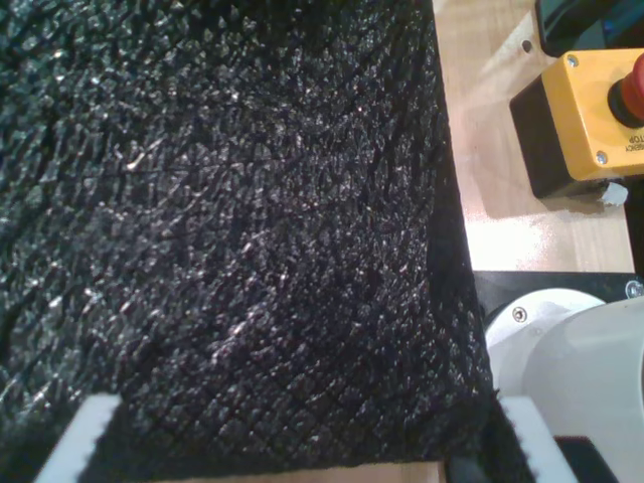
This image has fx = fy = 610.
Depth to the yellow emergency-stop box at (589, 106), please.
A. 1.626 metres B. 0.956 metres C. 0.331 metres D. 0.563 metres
C
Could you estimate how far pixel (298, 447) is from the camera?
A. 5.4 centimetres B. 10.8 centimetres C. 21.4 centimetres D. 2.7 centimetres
C
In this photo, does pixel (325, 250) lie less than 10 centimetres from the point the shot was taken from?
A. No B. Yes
A
